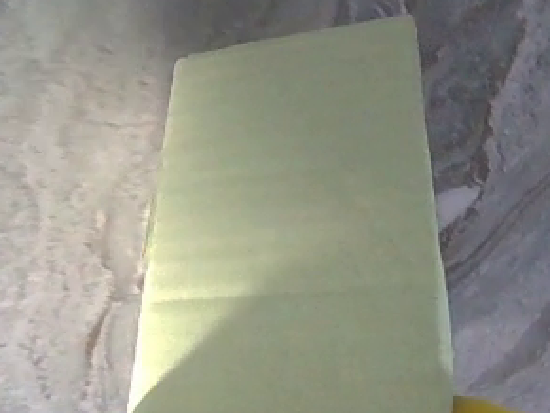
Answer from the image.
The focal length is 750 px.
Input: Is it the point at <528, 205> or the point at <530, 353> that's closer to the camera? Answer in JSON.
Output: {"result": "point at <528, 205>"}
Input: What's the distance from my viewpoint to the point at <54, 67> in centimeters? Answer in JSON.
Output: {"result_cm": 12.5}
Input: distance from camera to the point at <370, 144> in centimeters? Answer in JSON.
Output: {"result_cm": 10.6}
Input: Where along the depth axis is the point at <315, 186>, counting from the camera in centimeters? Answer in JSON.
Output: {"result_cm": 10.4}
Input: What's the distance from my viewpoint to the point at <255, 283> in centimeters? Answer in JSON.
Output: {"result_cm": 9.9}
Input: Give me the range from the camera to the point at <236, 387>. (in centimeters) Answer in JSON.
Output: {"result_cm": 9.3}
